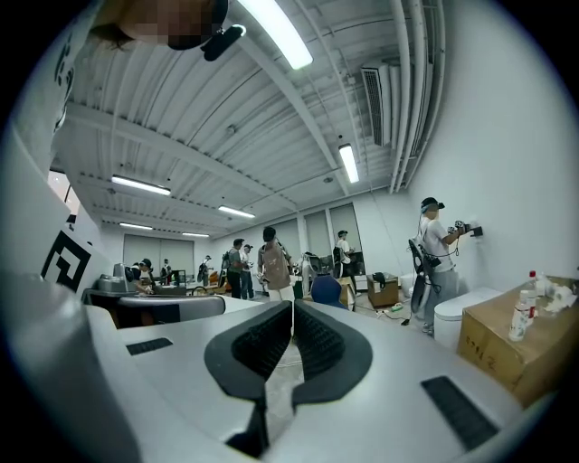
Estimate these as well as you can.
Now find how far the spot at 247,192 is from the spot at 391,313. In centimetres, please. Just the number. 401.2
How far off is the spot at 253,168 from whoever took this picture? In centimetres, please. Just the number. 252.0
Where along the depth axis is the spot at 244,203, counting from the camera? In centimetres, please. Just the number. 397.2
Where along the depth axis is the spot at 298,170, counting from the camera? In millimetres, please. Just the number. 2749
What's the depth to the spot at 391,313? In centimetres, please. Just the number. 182.1
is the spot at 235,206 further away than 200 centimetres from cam Yes
